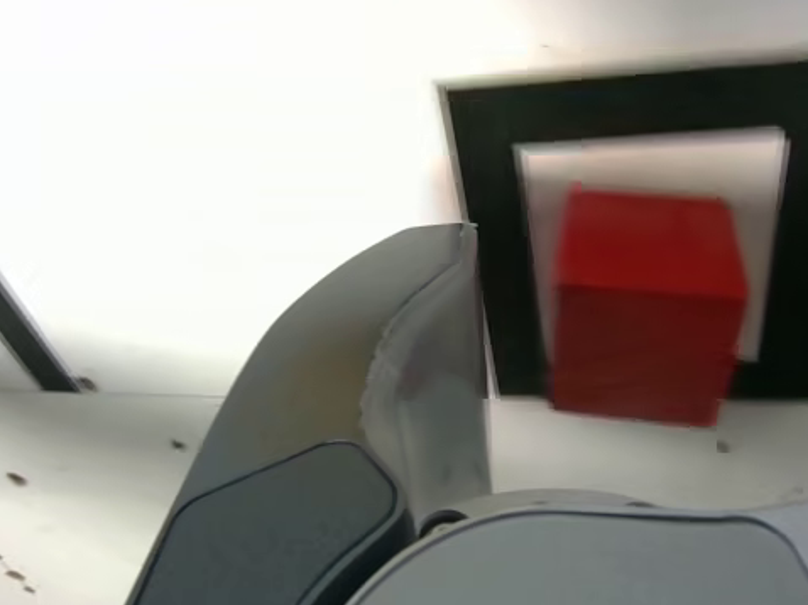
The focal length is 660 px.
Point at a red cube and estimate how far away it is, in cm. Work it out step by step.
Position in the image: (651, 286)
Opposite edges: (558, 298), (743, 315)
Size in the image = sqrt((743 - 558)^2 + (315 - 298)^2) = 186 px
Actual size: about 3.8 cm
Depth = focal length * actual size / size in the image = 660 * 3.8 / 186 = 13.5 cm
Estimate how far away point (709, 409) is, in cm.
15.5
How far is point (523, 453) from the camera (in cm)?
23.6
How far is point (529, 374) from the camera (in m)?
0.211
